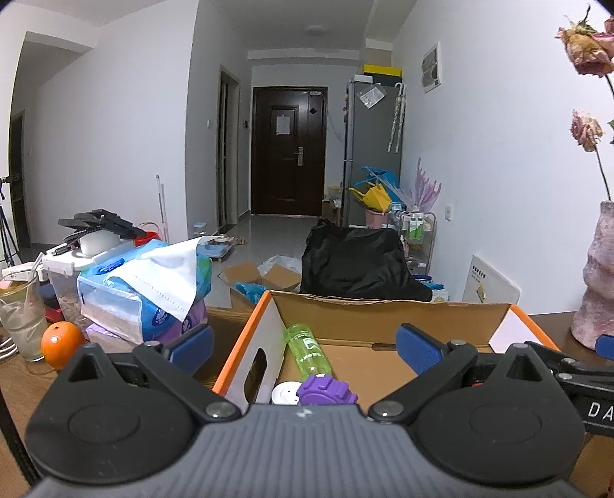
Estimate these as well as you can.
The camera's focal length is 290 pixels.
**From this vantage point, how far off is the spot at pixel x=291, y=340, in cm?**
The spot at pixel x=291, y=340 is at a depth of 31.8 cm.

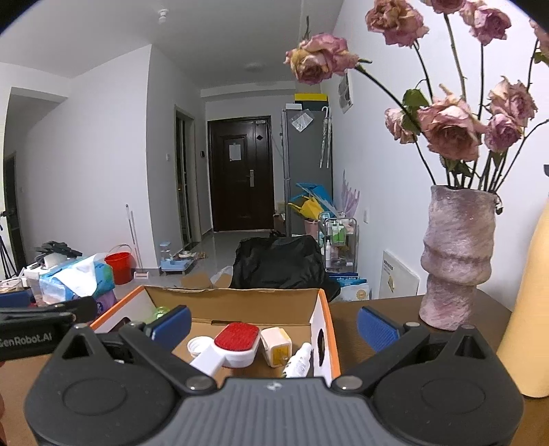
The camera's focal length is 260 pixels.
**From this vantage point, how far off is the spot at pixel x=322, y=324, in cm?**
The spot at pixel x=322, y=324 is at a depth of 32.7 cm.

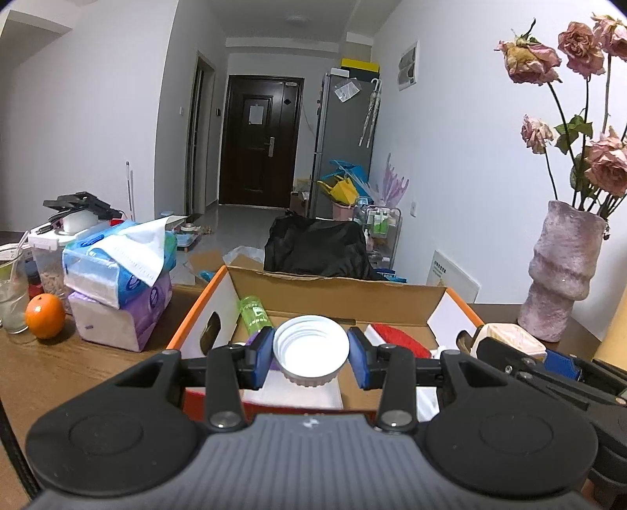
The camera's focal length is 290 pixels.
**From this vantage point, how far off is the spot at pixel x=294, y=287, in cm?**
The spot at pixel x=294, y=287 is at a depth of 39.9 cm.

